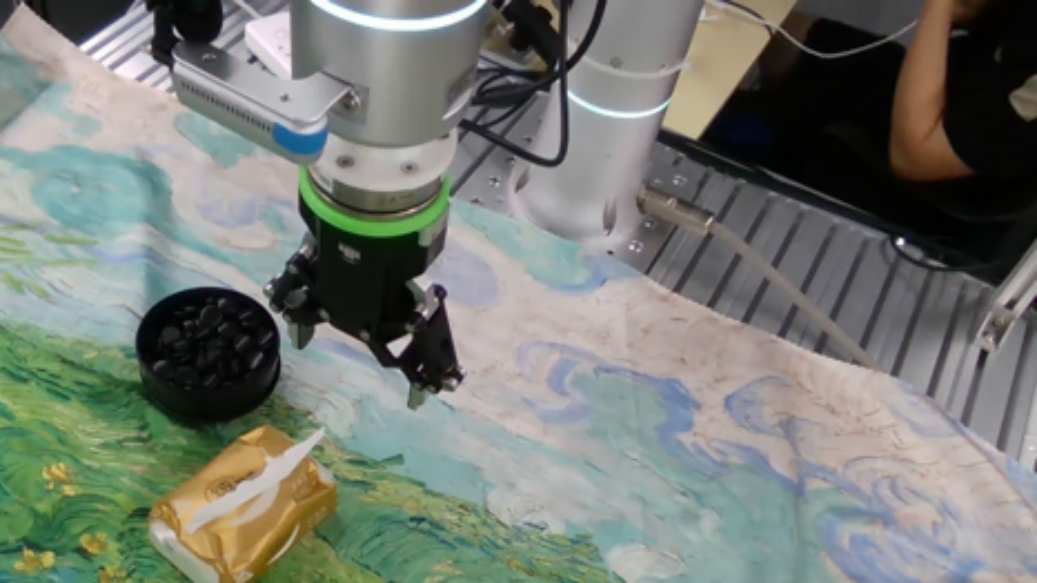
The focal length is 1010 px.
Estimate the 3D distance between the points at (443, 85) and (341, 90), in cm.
5.1
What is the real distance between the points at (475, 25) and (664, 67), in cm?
54.4
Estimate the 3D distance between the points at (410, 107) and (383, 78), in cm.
2.2
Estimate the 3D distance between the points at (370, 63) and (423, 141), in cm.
5.7
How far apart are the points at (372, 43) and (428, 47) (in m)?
0.029
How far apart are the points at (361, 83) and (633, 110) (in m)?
0.591
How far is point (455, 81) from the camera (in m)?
0.503
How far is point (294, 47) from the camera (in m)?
0.507
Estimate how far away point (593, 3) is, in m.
0.955
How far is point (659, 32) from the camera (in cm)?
94.3
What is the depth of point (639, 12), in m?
0.930
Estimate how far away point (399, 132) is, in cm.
51.2
